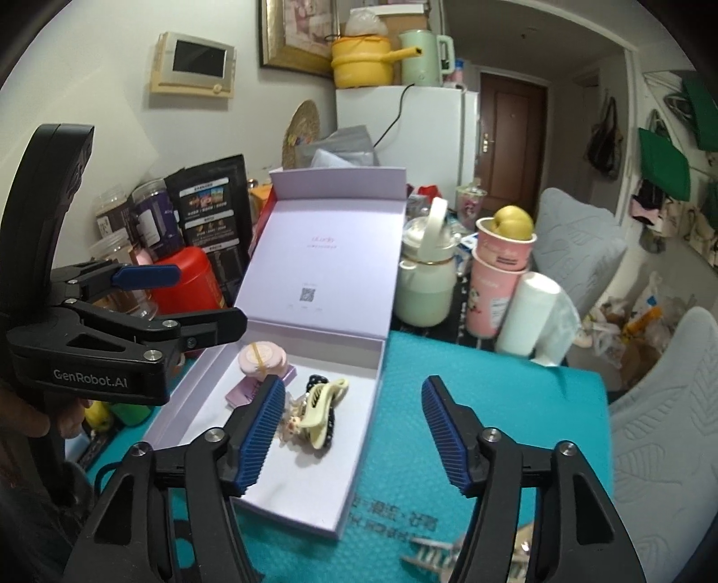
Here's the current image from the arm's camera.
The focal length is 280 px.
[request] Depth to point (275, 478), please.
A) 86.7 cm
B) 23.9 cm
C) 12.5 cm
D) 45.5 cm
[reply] B
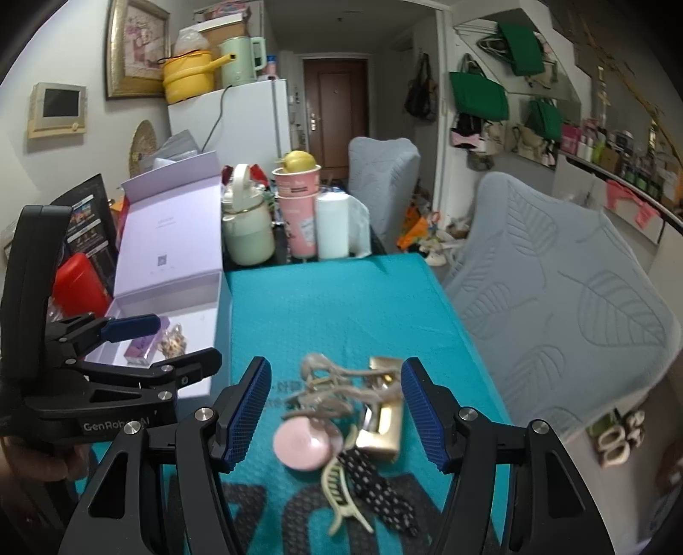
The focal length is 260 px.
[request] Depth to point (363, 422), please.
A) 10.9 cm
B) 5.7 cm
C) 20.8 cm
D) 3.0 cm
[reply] C
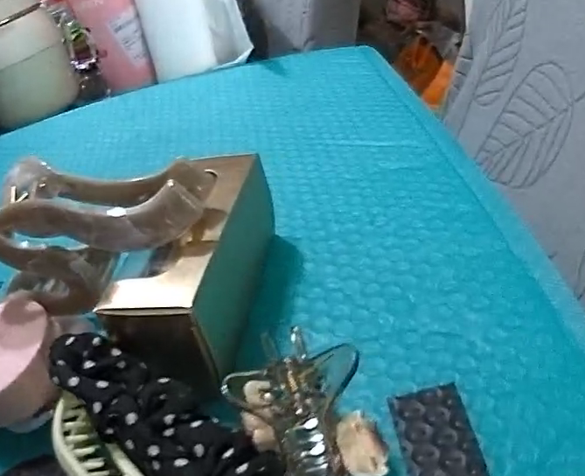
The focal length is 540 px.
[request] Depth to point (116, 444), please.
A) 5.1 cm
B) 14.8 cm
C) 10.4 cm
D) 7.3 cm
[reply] B
